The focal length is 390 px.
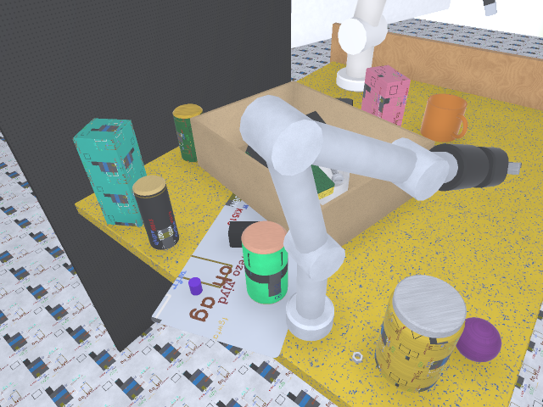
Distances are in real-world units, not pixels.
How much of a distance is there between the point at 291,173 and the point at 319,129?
0.148 ft

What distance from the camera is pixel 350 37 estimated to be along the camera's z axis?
3.666 ft

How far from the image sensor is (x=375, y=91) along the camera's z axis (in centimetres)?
90.4

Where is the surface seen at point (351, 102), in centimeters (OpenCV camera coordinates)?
(23.3, -29.5, 112.3)

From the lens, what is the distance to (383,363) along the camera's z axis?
49.3 cm

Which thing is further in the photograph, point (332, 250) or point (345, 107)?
point (345, 107)

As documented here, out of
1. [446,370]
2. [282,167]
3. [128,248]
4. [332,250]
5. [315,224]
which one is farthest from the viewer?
[128,248]

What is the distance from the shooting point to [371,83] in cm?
91.5

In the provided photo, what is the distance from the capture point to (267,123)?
32.4cm

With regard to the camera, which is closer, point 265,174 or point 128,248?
point 265,174

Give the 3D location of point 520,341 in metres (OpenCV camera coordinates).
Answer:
(0.350, 0.194, 0.543)

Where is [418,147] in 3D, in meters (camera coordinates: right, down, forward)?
(0.167, -0.063, 0.440)

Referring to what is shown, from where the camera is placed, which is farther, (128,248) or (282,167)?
(128,248)

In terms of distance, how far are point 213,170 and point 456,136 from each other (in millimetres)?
583

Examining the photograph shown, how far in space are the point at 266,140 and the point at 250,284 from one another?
1.033ft

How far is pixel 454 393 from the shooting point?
19.31 inches

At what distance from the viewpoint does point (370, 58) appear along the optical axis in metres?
1.164

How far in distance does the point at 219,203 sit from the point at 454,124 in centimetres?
59.3

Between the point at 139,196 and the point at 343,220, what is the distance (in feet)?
1.097

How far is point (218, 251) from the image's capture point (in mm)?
692

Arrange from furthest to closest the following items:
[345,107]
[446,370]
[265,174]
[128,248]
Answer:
1. [345,107]
2. [128,248]
3. [265,174]
4. [446,370]

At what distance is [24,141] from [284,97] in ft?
2.015

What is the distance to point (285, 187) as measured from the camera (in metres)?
0.371
